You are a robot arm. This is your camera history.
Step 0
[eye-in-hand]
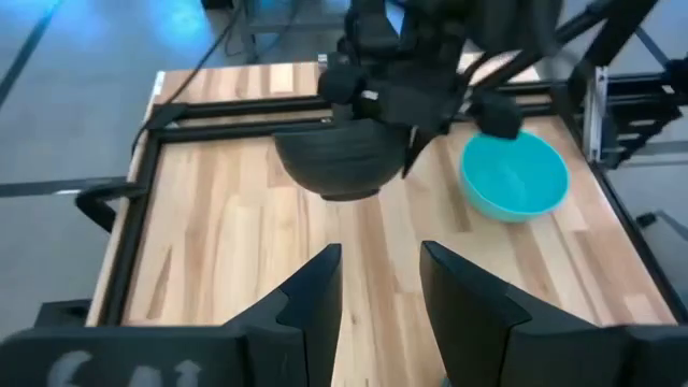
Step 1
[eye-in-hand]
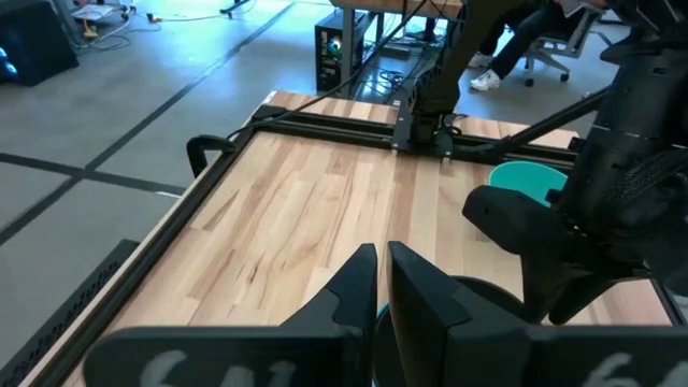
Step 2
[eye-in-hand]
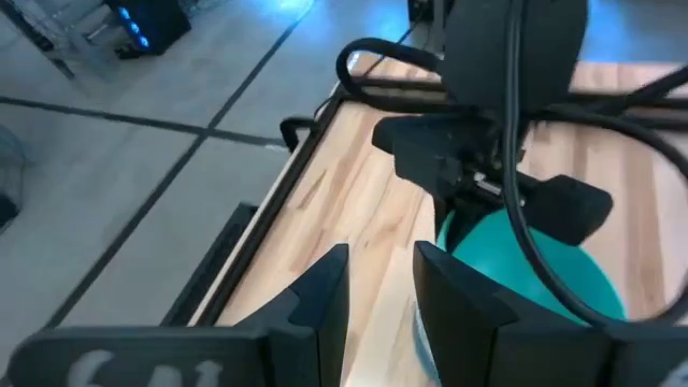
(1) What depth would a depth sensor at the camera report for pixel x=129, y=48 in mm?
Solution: 3203 mm
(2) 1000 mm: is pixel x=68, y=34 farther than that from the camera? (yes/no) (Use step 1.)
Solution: Yes
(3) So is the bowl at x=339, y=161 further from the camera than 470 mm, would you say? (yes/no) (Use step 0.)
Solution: No
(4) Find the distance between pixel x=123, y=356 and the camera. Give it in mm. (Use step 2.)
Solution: 36 mm
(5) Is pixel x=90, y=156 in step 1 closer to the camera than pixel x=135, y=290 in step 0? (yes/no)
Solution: No
